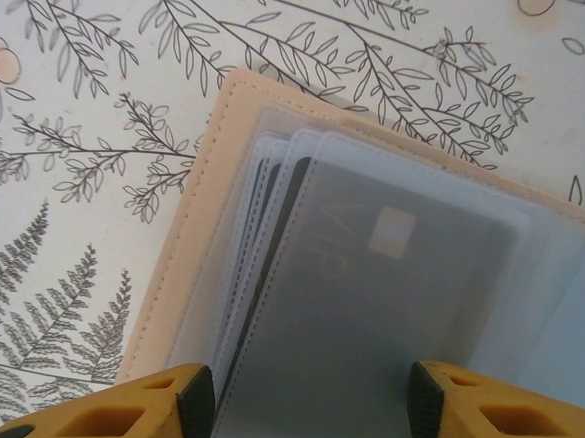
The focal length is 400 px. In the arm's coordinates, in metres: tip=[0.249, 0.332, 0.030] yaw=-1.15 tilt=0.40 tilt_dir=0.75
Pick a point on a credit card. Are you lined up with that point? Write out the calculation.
Credit card: pixel (388, 301)
Going straight down, the gripper lands at: (314, 372)
Error right in the picture ~ 0.018 m
Error up in the picture ~ 0.019 m
Picture right, in the arm's axes = (cos(yaw), sin(yaw)) = (cos(-1.15), sin(-1.15)) = (0.408, -0.913)
Picture up, in the arm's axes = (-sin(yaw), cos(yaw)) = (0.913, 0.408)
Move = error right * picture right + error up * picture up = 0.018 * (0.408, -0.913) + 0.019 * (0.913, 0.408) = (0.025, -0.009) m
Goal = tip + move = (0.249, 0.332) + (0.025, -0.009) = (0.274, 0.323) m
Distance to move = sqrt(0.025**2 + (-0.009)**2) = 0.027 m
Lined up (within 0.02 m)? 0.027 >= 0.02, so no
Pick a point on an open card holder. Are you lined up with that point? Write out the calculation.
Open card holder: pixel (203, 200)
Going straight down, the gripper lands at: (314, 372)
Error right in the picture ~ -0.031 m
Error up in the picture ~ 0.043 m
Picture right, in the arm's axes = (cos(yaw), sin(yaw)) = (cos(-1.15), sin(-1.15)) = (0.408, -0.913)
Picture up, in the arm's axes = (-sin(yaw), cos(yaw)) = (0.913, 0.408)
Move = error right * picture right + error up * picture up = -0.031 * (0.408, -0.913) + 0.043 * (0.913, 0.408) = (0.027, 0.046) m
Goal = tip + move = (0.249, 0.332) + (0.027, 0.046) = (0.276, 0.378) m
Distance to move = sqrt(0.027**2 + 0.046**2) = 0.053 m
Lined up (within 0.02 m)? 0.053 >= 0.02, so no
